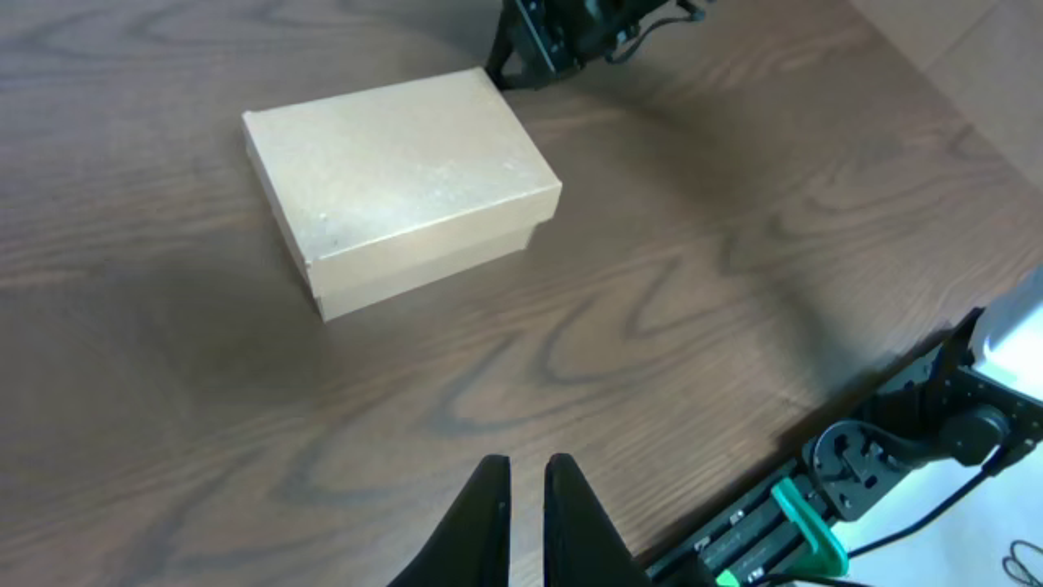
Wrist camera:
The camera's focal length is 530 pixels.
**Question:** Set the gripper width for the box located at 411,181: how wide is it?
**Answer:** 19.7 centimeters

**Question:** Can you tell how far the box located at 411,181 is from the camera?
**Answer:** 38.4 centimeters

